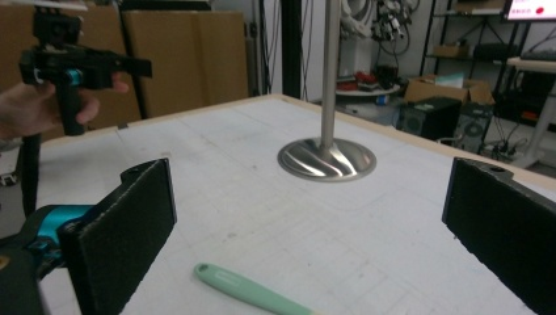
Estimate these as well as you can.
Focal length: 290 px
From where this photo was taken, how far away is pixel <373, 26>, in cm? ~288.3 cm.
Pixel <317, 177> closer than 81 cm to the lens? Yep.
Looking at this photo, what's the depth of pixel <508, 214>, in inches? ~2.6 in.
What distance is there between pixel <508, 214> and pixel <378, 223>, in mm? ~243 mm.
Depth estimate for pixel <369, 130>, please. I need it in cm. ~53.7 cm.
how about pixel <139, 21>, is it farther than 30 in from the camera Yep.
